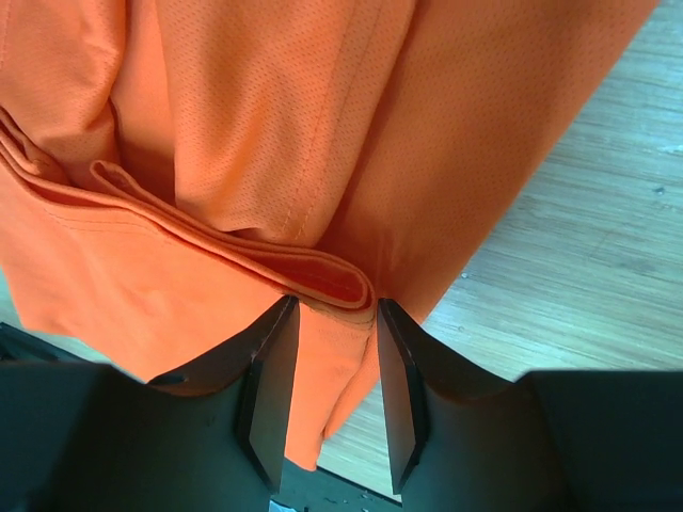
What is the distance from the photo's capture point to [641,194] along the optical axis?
4.15 inches

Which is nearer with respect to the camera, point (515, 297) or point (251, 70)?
point (251, 70)

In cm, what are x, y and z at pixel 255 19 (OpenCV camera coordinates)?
(-2.2, -6.0, 10.6)

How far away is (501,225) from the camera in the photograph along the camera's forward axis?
12.7 centimetres

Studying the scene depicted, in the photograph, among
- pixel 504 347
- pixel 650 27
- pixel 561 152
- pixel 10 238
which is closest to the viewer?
pixel 650 27

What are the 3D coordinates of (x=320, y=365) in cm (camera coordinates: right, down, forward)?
(-1.0, 4.9, 18.5)

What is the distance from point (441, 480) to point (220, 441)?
0.03m

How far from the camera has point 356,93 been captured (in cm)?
10.9

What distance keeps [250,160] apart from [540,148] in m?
0.08

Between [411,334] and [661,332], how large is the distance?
8.5 centimetres

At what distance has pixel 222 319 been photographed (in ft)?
0.63

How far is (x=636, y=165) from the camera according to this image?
0.334 ft

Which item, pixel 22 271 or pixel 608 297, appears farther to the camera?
pixel 22 271

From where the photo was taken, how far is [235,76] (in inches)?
4.58

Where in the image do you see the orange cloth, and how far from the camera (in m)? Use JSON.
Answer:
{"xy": [320, 283], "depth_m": 0.149}

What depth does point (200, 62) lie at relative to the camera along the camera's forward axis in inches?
4.45

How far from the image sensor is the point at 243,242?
0.15 metres

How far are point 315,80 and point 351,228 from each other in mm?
50
